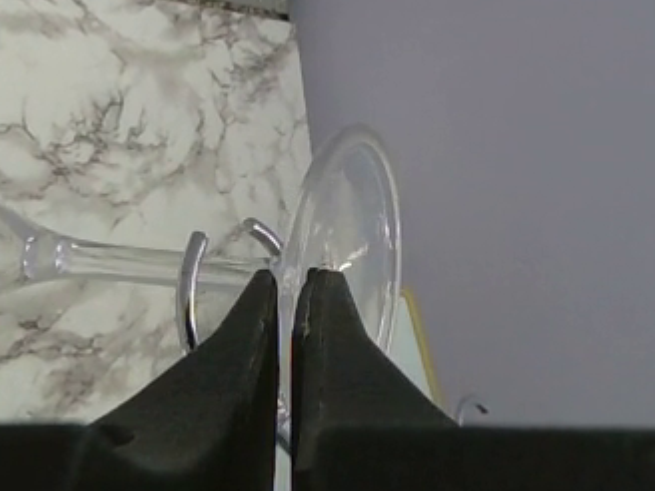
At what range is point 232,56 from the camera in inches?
26.45

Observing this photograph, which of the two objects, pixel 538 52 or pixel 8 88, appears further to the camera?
pixel 538 52

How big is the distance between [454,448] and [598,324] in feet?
2.663

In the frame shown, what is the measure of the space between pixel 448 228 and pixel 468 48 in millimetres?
188

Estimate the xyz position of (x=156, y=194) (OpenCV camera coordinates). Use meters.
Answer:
(-0.121, -0.037, 0.556)

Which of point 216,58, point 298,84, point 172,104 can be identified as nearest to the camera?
point 172,104

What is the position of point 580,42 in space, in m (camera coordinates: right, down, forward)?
(0.246, -0.197, 0.746)

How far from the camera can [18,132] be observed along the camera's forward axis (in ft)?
1.430

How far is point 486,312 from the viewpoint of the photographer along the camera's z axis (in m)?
0.835

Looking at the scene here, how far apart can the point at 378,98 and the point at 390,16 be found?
3.41 inches

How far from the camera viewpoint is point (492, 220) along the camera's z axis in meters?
0.813

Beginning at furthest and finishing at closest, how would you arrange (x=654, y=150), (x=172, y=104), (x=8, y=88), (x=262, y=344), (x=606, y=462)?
(x=654, y=150) → (x=172, y=104) → (x=8, y=88) → (x=262, y=344) → (x=606, y=462)

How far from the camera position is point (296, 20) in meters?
0.848

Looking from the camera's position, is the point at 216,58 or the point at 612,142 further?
the point at 612,142

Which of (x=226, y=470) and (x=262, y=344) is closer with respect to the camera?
(x=226, y=470)

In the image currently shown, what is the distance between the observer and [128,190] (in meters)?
0.526

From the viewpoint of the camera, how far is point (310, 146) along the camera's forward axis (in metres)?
0.822

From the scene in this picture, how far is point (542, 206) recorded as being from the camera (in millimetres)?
792

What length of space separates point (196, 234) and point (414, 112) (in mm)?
338

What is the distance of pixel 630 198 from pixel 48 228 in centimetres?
55.2

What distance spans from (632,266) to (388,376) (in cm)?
74.1

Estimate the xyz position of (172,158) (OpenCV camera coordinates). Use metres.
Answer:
(-0.114, -0.065, 0.577)

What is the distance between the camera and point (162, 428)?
2.99 inches
